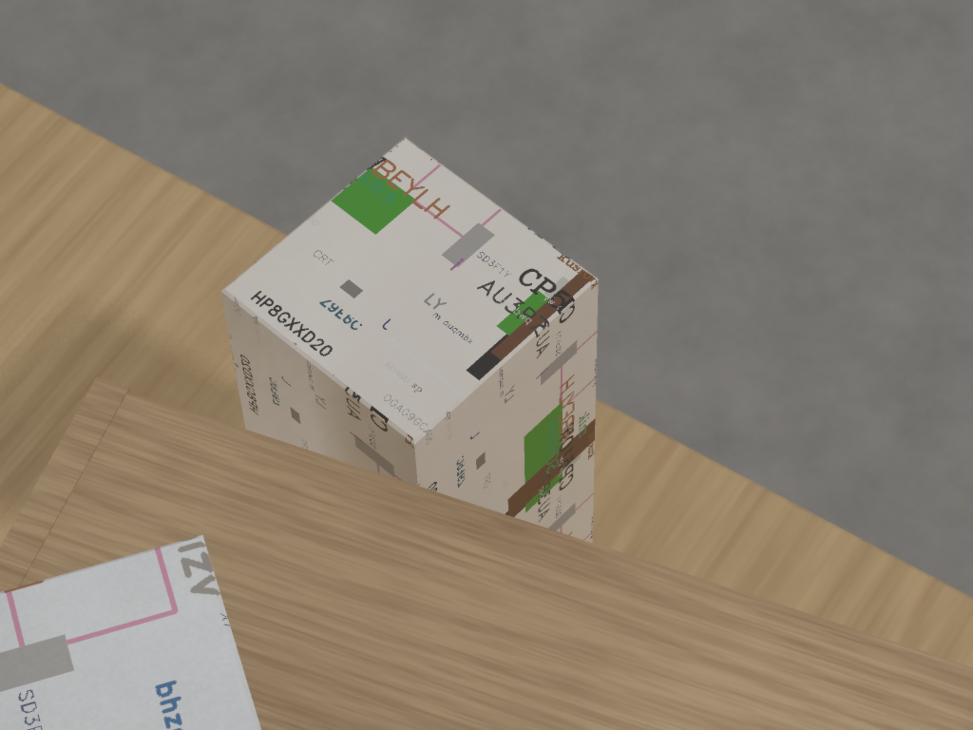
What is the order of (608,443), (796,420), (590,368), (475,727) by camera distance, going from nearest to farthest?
(475,727)
(590,368)
(608,443)
(796,420)

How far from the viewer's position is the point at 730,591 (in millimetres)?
504

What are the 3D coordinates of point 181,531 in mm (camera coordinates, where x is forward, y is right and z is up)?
(514, -59, -32)

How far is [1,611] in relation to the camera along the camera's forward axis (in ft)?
1.399

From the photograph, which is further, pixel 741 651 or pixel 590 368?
pixel 590 368

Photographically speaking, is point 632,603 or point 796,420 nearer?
point 632,603

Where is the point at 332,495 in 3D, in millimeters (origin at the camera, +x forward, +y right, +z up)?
(518, -30, -25)

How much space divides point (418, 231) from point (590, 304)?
0.048 m

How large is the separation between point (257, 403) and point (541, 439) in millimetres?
76

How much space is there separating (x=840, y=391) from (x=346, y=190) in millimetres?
1272

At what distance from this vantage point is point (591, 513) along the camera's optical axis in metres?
0.769

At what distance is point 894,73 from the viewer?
6.862ft

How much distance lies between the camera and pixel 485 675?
49.6 centimetres

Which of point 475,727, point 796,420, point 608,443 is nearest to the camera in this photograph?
point 475,727

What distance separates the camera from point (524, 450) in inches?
27.70

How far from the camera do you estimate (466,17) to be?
213.3cm

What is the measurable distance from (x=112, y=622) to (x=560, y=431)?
0.987 ft

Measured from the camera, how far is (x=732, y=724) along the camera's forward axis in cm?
48.9

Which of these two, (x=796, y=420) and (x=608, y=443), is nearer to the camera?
(x=608, y=443)

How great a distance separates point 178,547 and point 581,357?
276mm

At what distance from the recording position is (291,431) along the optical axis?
27.71 inches

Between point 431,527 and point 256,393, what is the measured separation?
0.654 feet

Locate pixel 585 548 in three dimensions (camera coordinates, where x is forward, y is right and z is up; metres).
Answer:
(0.510, 0.019, -0.035)
